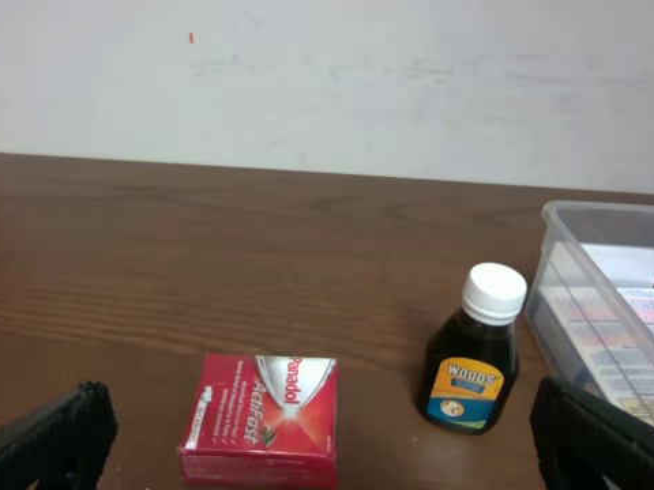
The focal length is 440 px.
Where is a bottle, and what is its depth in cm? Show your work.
Pixel: (470, 355)
Endpoints: (432, 338), (516, 356)
Apparent span = √((516 - 432)² + (356 - 338)²) = 86 px
Physical span ≈ 4.7 cm
Distance = focal length × physical span / apparent span = 440 × 4.7 / 86 = 24.0 cm
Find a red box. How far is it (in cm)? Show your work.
Pixel: (259, 441)
Endpoints: (193, 419), (335, 422)
Apparent span = √((335 - 193)² + (422 - 419)²) = 142 px
Physical span ≈ 8.0 cm
Distance = focal length × physical span / apparent span = 440 × 8.0 / 142 = 24.8 cm
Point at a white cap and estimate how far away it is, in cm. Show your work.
Pixel: (495, 287)
Endpoints: (484, 323), (503, 265)
Apparent span = √((503 - 484)² + (323 - 265)²) = 61 px
Physical span ≈ 3.4 cm
Distance = focal length × physical span / apparent span = 440 × 3.4 / 61 = 24.5 cm
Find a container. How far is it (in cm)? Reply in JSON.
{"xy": [631, 311], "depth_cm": 25.2}
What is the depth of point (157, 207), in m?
0.522
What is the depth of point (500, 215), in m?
0.533
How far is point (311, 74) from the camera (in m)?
0.556
